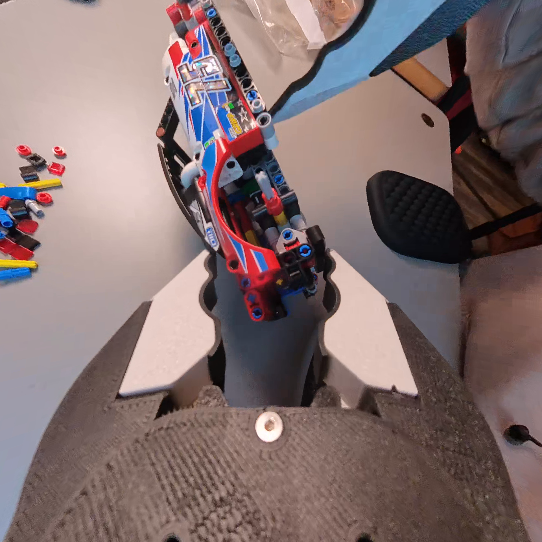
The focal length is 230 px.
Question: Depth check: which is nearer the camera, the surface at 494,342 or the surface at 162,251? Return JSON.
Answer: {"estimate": "surface at 162,251"}

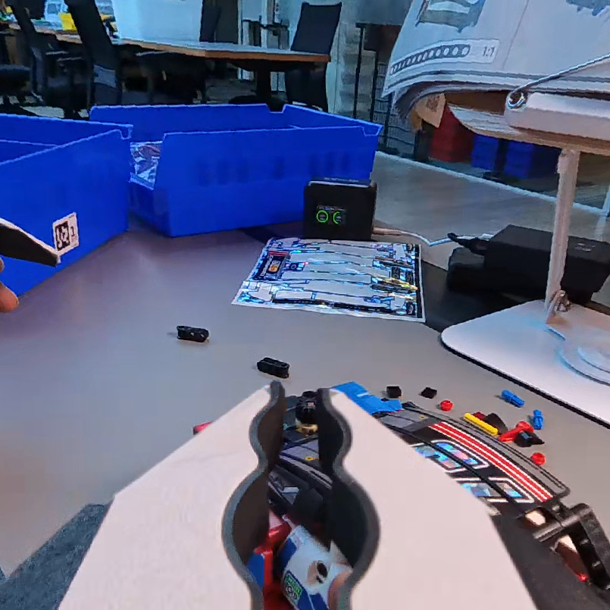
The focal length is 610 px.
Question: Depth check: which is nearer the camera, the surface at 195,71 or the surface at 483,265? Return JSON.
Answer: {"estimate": "surface at 483,265"}

